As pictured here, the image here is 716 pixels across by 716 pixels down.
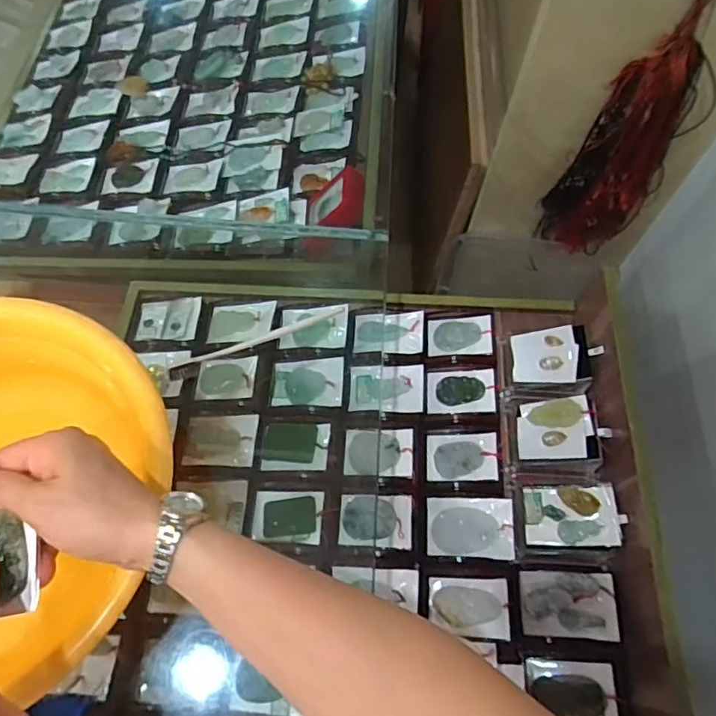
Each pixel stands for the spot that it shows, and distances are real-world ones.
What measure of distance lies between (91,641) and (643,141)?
2.791ft

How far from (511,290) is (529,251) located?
8.7cm

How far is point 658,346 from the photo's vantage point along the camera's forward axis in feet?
3.173

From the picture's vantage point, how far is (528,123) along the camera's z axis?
896 mm

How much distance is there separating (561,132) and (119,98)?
64.9 cm

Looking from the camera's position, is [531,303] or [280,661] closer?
[280,661]

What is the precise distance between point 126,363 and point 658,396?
75.6 centimetres

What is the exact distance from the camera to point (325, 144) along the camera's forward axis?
738 mm

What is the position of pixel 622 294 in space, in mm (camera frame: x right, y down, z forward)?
(483, -117, 1073)

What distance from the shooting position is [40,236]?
69.7 cm

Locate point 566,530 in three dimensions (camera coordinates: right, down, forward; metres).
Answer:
(0.192, 0.158, 0.548)

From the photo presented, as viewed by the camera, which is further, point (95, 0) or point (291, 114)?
point (95, 0)

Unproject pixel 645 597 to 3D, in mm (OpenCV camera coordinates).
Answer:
(239, 199, 497)

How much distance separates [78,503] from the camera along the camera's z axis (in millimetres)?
318

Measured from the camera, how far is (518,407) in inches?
23.87

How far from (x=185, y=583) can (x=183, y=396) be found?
31.0cm

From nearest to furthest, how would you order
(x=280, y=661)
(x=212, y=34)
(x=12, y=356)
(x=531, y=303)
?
1. (x=280, y=661)
2. (x=12, y=356)
3. (x=531, y=303)
4. (x=212, y=34)

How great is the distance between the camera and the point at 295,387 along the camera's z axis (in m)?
0.620

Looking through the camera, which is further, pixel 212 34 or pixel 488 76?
pixel 488 76

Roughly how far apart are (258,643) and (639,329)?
0.908 metres

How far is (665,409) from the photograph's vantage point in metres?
0.853

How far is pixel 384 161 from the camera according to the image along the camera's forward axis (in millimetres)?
631

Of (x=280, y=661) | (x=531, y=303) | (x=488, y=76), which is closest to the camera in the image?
(x=280, y=661)
